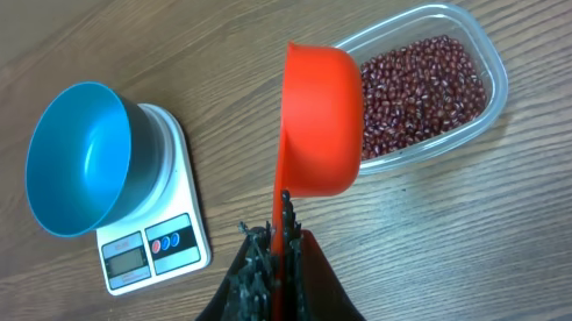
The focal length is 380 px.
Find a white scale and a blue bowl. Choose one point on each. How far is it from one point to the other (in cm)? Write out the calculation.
White scale: at (152, 244), depth ~ 43.8 cm
Blue bowl: at (93, 150), depth ~ 47.7 cm
Offset across the image ~ 13.9 cm
Depth offset = 47.7 - 43.8 = 3.9 cm
Total distance = sqrt(offset across the image**2 + depth offset**2) = sqrt(13.9**2 + 3.9**2) = 14.4 cm
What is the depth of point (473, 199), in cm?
33.1
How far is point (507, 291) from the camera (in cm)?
30.6
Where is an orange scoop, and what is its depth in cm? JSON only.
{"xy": [326, 140], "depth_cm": 11.8}
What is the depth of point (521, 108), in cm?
33.0
